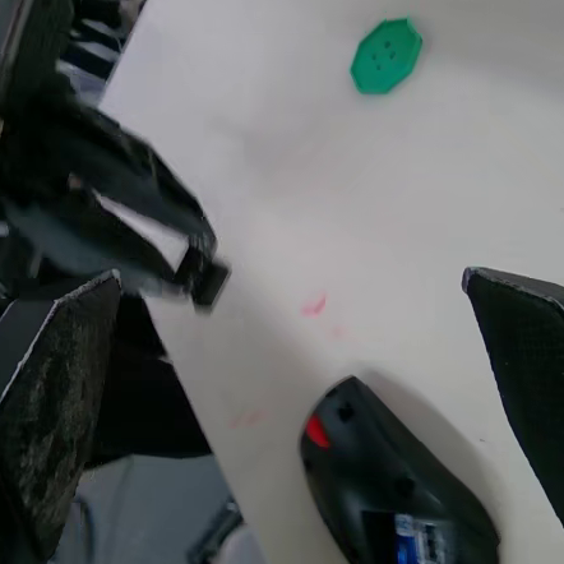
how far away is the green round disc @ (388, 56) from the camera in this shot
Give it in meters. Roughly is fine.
0.29 meters

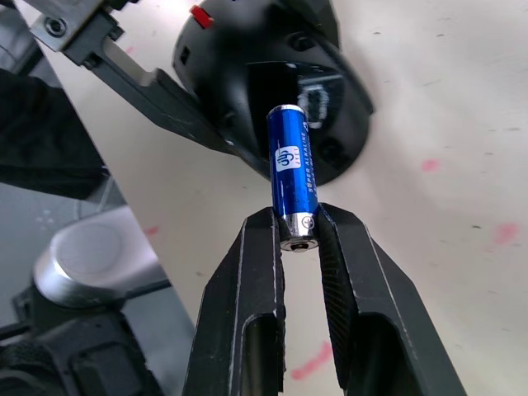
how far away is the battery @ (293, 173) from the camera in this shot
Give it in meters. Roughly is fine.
0.10 meters

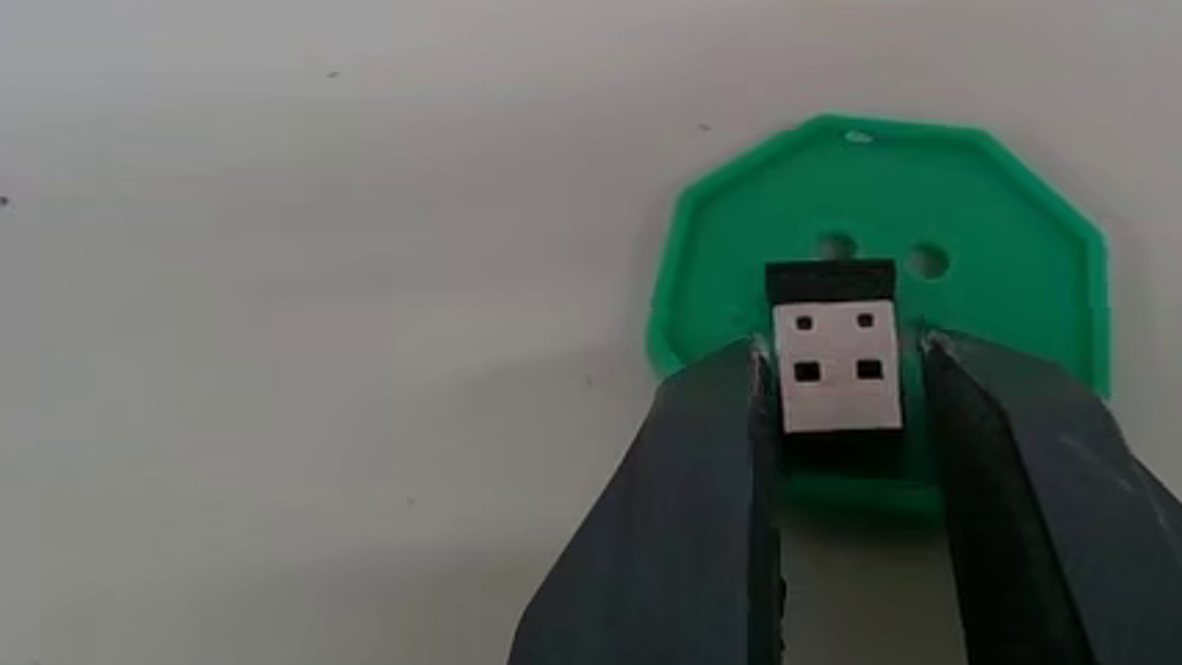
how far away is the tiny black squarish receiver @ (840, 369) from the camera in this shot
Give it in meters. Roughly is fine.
0.10 meters

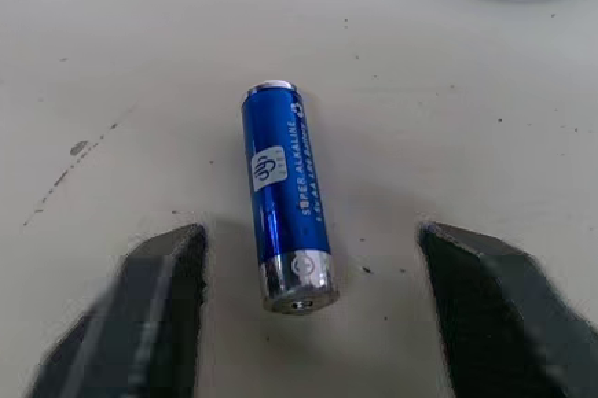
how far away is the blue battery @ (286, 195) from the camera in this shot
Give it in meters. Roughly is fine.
0.10 meters

